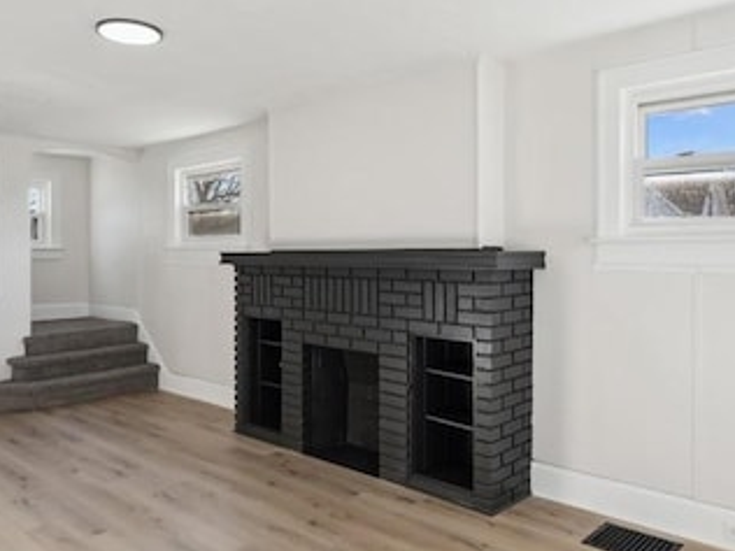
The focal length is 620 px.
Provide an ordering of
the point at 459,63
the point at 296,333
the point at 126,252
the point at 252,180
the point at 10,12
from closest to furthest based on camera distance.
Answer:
1. the point at 10,12
2. the point at 459,63
3. the point at 296,333
4. the point at 252,180
5. the point at 126,252

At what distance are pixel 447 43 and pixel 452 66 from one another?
363 millimetres

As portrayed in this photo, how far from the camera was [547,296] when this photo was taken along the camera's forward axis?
11.4 ft

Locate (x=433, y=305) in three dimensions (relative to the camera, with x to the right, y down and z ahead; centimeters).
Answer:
(38, 17, 354)

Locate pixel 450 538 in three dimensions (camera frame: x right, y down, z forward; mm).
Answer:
(400, 1268, 3017)

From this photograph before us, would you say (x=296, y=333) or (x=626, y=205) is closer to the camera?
(x=626, y=205)

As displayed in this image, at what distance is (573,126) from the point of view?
3348 millimetres

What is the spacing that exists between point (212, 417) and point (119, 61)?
297cm

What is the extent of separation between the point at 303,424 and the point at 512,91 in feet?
8.46

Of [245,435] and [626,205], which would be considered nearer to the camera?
[626,205]

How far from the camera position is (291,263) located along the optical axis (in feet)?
14.1

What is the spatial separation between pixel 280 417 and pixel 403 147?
2269 mm

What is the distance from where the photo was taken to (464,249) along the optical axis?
3442 mm

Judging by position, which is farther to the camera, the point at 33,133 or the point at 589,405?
the point at 33,133

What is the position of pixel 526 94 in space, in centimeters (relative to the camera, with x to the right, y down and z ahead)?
(91, -103, 352)

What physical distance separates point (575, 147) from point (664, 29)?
0.69 meters

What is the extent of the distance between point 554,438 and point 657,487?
559mm

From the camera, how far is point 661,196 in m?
3.15

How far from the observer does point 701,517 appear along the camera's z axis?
2.96 meters

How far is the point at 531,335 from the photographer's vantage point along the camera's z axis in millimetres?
3539

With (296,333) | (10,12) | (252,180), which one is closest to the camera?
(10,12)

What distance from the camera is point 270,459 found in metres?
4.21

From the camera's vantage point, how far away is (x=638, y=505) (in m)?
3.16
